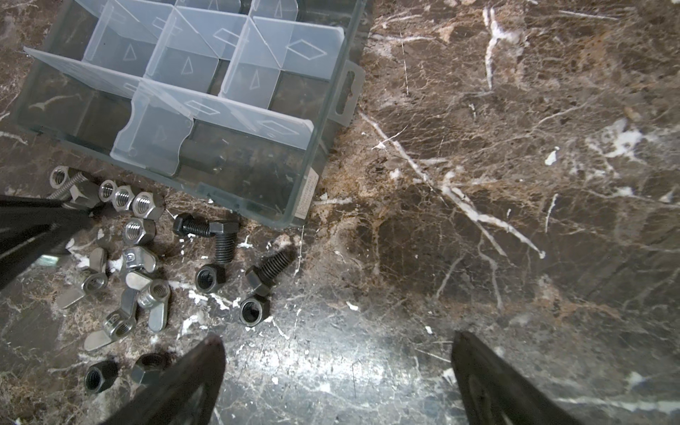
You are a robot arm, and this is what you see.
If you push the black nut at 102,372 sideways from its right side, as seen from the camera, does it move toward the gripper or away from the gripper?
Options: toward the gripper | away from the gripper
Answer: away from the gripper
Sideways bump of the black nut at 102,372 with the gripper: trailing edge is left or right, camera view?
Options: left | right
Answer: right
